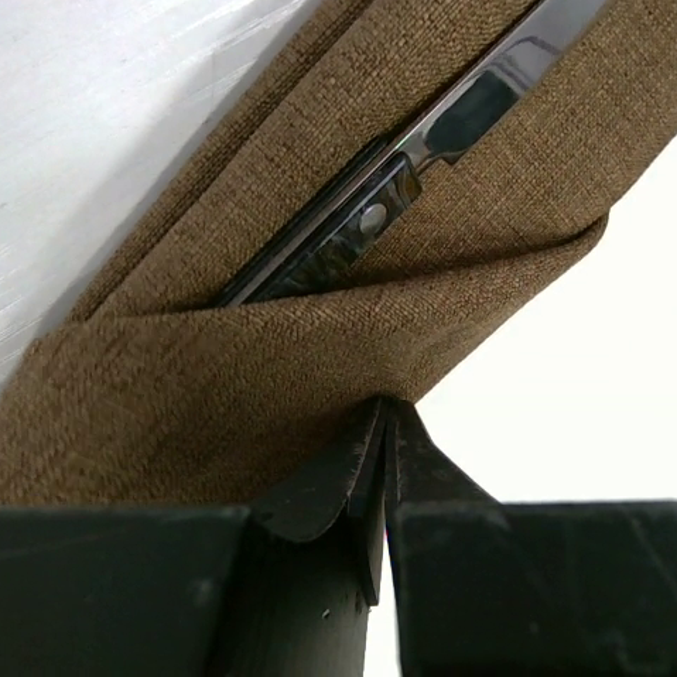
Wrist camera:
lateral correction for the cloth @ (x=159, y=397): left
